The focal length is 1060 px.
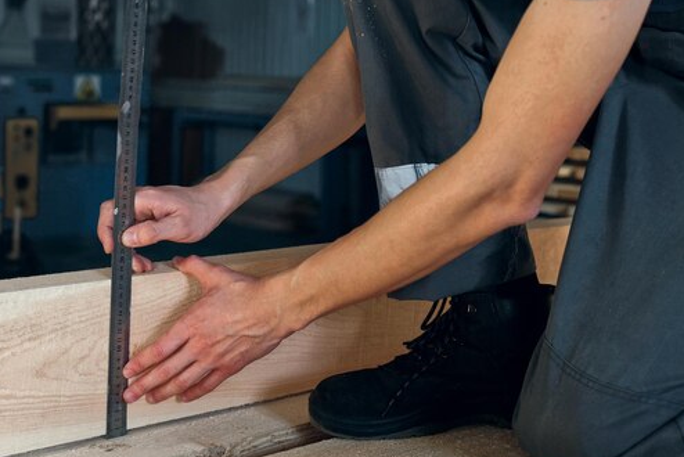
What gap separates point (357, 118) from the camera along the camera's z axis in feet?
5.43

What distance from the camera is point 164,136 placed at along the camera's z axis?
4.03 metres

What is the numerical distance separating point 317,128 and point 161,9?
2.65 meters

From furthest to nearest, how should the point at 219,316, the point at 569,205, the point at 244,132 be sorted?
the point at 244,132, the point at 569,205, the point at 219,316

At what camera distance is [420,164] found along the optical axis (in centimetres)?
144

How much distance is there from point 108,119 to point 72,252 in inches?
17.9

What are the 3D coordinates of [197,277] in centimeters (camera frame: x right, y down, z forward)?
(-19, 6, 138)

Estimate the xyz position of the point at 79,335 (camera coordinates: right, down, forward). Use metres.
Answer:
(-0.33, 0.13, 1.32)

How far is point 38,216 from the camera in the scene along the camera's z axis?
3366 mm

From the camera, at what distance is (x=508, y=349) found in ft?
4.74

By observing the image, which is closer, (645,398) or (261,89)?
(645,398)

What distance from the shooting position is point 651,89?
1.26 m

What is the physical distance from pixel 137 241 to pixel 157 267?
3.5 inches

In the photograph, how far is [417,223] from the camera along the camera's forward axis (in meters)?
1.19

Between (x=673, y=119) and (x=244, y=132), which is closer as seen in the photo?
(x=673, y=119)

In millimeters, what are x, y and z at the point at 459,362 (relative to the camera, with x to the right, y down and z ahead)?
(158, 180, 1436)

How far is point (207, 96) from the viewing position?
4226mm

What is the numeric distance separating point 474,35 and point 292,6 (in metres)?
3.13

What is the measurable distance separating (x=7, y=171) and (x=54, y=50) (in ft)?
1.51

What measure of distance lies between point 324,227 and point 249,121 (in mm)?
542

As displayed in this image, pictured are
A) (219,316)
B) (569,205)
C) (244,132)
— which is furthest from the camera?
(244,132)

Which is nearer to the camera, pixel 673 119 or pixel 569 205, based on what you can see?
pixel 673 119

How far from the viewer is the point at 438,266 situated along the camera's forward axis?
1265 millimetres
